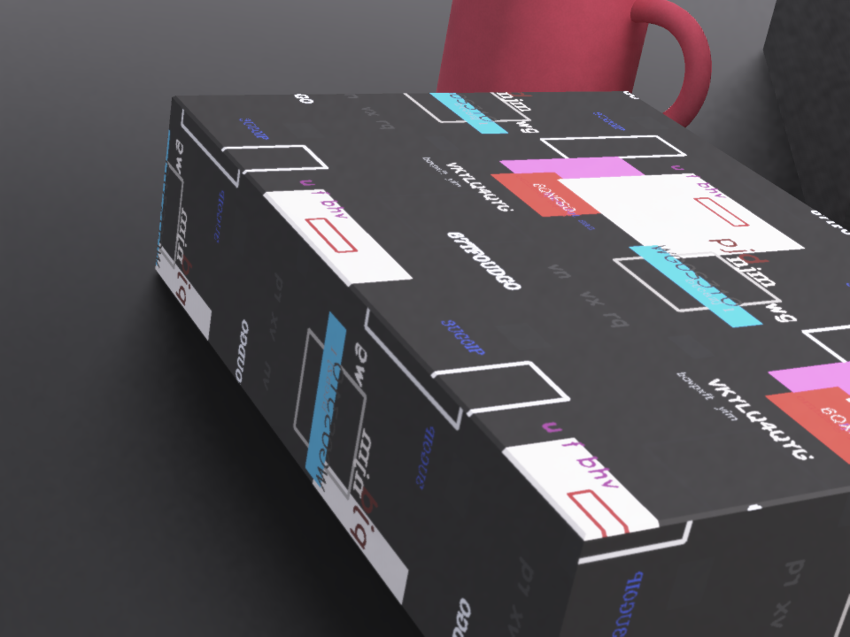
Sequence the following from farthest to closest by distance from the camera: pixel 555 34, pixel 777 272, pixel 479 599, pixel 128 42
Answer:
pixel 128 42 > pixel 555 34 > pixel 777 272 > pixel 479 599

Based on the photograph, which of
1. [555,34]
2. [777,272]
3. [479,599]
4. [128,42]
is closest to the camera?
[479,599]

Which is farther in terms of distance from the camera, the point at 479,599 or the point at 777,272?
the point at 777,272

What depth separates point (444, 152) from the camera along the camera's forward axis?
16.80 inches

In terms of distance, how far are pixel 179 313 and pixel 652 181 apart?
14.1 centimetres

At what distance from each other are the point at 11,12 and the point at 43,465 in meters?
0.351

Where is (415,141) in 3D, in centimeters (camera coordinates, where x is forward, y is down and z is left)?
(43.1, -5.1, 0.3)

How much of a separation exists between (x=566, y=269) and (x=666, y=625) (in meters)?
0.106

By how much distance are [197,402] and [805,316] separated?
0.156 m

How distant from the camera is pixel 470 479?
11.83 inches

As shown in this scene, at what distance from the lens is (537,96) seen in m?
0.486

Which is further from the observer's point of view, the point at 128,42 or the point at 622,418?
the point at 128,42

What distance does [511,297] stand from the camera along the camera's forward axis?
0.349m

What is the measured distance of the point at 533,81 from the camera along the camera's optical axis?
57.8cm

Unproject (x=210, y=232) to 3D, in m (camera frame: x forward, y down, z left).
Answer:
(0.414, -0.024, 0.059)

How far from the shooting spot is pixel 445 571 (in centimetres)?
31.3

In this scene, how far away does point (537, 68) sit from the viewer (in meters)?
0.576

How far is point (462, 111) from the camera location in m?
0.461

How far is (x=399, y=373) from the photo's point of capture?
32.3cm

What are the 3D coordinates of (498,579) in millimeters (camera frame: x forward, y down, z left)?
(294, 51, -14)

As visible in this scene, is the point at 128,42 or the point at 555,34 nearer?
the point at 555,34

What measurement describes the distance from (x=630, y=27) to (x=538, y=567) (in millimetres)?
343

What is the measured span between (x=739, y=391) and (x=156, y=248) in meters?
0.213
